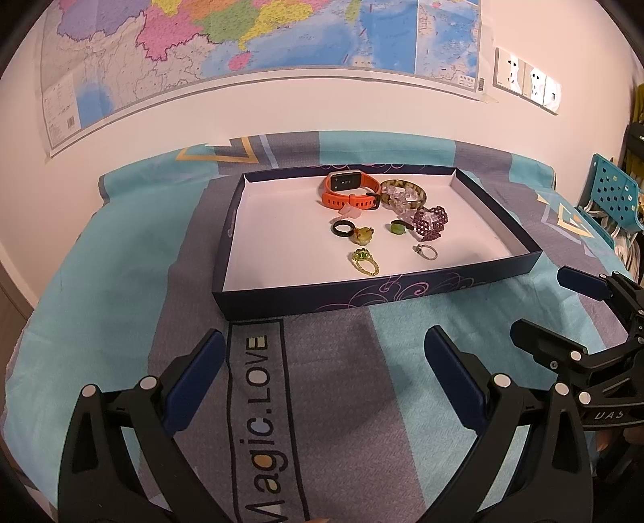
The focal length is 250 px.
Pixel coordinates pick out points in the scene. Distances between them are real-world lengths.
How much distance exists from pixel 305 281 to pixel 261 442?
123 millimetres

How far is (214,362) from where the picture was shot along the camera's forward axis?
9.4 cm

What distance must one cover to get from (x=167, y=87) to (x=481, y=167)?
59.9 cm

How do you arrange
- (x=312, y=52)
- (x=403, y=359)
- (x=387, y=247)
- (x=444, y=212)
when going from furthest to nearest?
(x=312, y=52)
(x=444, y=212)
(x=387, y=247)
(x=403, y=359)

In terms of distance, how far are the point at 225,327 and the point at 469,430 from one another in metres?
0.179

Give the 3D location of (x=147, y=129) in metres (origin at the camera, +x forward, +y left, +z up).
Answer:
(0.306, 0.310, 0.228)

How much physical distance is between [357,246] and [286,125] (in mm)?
258

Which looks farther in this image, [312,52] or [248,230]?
[312,52]

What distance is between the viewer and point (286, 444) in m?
0.107

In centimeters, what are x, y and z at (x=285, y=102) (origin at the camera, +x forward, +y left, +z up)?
(32.8, 5.9, 24.5)

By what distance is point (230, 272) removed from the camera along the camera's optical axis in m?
0.196

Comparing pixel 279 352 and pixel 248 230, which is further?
pixel 248 230

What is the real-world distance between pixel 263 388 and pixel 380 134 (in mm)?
394

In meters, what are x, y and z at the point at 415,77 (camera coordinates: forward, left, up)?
(0.308, -0.153, 0.304)

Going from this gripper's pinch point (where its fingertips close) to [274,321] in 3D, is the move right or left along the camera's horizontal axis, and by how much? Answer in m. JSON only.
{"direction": "left", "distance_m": 0.034}

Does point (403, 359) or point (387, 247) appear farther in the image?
point (387, 247)

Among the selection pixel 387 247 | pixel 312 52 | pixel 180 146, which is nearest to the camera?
pixel 387 247

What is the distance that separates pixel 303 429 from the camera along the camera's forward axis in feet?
0.378

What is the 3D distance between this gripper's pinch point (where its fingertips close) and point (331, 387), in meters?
0.043

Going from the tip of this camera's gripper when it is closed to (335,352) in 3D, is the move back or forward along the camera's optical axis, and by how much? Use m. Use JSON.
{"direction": "forward", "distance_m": 0.022}

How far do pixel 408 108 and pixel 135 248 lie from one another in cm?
45.4

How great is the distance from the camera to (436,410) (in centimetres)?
11.9

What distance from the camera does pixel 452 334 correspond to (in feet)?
0.519

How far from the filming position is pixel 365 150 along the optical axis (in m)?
0.375

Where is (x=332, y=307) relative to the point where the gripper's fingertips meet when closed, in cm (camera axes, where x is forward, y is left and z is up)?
(4.0, -0.6, 0.2)

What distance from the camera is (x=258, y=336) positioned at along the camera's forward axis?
15.9 centimetres

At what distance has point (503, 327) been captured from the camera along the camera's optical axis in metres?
0.158
